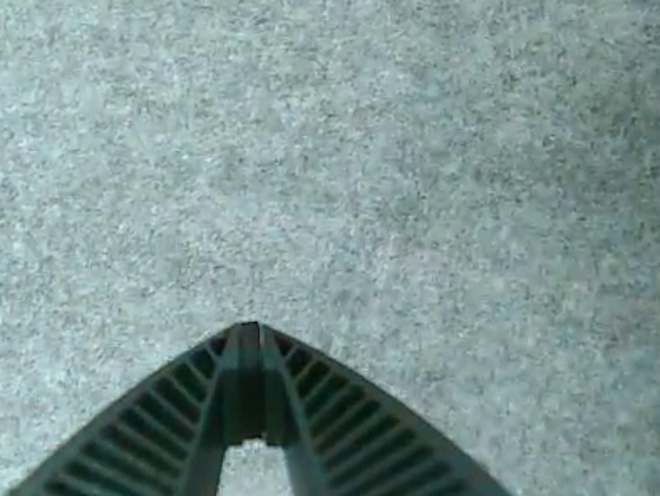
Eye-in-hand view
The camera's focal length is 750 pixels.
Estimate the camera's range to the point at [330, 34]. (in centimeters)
Around 31.1 centimetres.

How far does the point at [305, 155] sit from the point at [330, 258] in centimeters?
Roughly 4.4 centimetres.

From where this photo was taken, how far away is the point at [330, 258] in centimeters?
I'd estimate 30.6 centimetres.

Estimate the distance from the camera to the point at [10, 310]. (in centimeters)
The camera is 32.4 centimetres from the point at [10, 310].

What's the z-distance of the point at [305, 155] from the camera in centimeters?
31.0 centimetres, roughly.

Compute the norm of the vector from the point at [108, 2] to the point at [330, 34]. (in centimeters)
Approximately 10.1 centimetres.

